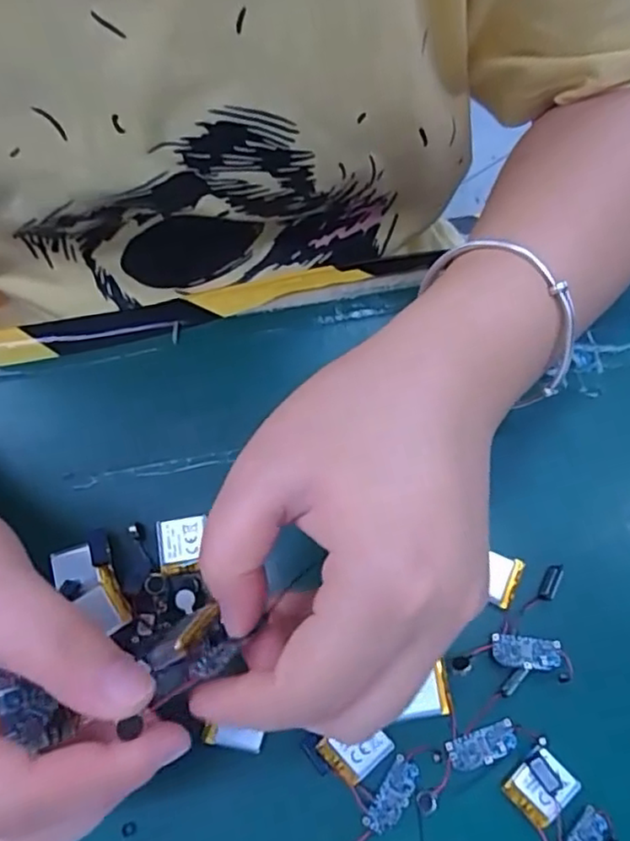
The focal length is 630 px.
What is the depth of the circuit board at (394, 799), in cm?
24.6
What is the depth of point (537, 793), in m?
0.244
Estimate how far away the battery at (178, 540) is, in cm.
26.8
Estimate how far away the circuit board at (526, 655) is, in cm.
25.9
